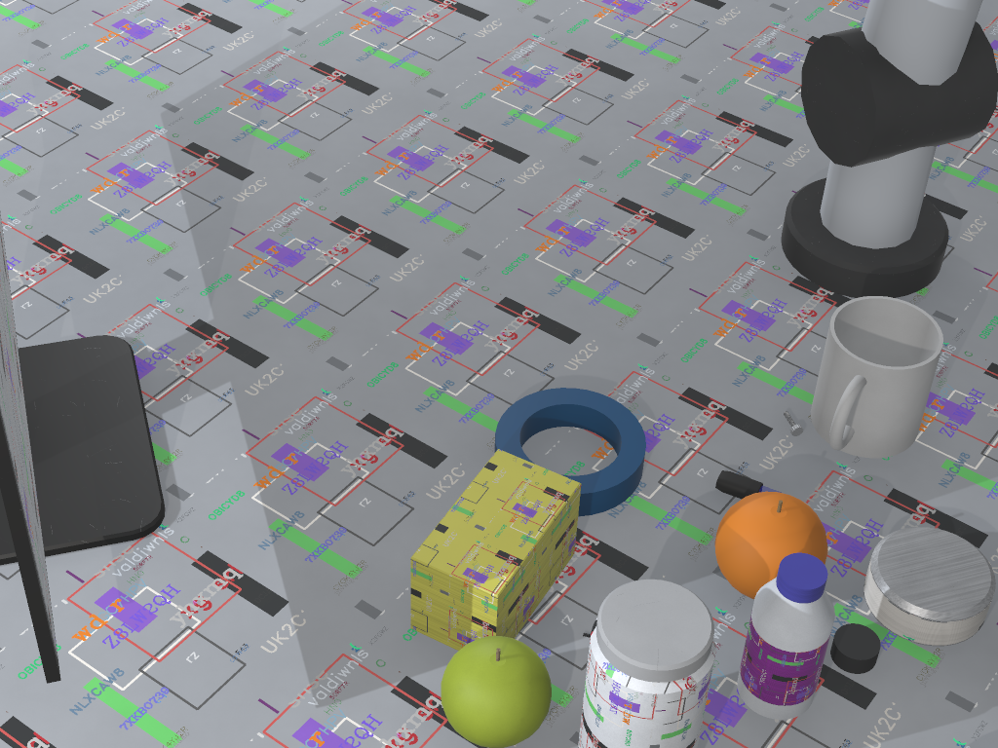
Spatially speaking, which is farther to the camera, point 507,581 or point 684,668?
point 507,581

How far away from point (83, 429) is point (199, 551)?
149 millimetres

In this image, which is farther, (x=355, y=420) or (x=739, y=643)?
(x=355, y=420)

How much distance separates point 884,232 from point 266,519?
1.876 feet

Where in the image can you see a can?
(929, 585)

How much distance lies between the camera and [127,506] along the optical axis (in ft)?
3.946

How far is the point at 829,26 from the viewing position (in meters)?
1.750

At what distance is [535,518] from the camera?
3.680 feet

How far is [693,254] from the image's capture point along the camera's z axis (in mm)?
1458

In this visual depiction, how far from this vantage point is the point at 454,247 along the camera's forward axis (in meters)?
1.453

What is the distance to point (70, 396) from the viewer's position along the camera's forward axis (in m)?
1.285

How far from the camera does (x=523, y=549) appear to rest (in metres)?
1.101

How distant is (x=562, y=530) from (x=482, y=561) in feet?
0.262

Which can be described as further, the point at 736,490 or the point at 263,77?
the point at 263,77

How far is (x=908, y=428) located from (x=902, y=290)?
18.5cm

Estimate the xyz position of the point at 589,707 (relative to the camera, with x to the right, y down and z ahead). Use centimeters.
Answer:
(5.5, 20.2, 101.9)

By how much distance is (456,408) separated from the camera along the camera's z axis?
51.36 inches

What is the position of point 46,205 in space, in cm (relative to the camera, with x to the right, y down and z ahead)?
(-39.8, -14.8, 147.7)
